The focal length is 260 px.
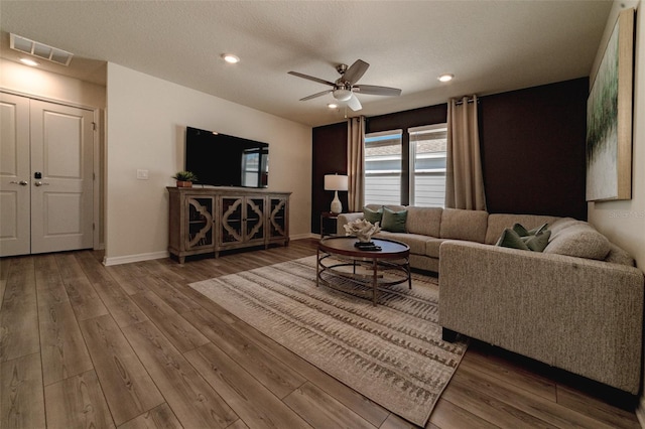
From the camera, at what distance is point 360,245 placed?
254 centimetres

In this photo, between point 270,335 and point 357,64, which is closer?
point 270,335

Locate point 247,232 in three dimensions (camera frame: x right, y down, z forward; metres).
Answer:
(-1.19, 0.28, 4.13)

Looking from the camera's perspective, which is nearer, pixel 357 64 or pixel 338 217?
pixel 357 64

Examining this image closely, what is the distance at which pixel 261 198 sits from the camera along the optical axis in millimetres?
4289

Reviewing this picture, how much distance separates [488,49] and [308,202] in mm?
4019

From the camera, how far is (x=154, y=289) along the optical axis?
8.09 feet

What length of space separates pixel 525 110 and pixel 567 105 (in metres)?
0.41

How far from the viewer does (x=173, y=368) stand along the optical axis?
1.38 meters

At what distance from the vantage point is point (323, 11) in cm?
209

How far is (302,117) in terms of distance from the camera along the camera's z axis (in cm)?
506

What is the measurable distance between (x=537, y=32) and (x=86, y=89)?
5.60 metres

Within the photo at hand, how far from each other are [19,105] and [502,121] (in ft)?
21.0

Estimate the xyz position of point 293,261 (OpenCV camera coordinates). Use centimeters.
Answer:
(-40, 66, 365)

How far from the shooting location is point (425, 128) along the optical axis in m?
4.23

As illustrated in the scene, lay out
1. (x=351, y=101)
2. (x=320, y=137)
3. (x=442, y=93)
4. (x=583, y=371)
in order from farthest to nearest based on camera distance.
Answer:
(x=320, y=137) → (x=442, y=93) → (x=351, y=101) → (x=583, y=371)

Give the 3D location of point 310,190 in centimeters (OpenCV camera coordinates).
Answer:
(-26, -53, 584)

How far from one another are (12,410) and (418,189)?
454 centimetres

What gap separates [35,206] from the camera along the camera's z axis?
3.51 m

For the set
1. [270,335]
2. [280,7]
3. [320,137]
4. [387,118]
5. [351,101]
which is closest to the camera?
[270,335]

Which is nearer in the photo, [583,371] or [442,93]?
[583,371]

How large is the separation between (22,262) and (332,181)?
170 inches

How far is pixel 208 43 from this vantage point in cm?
262
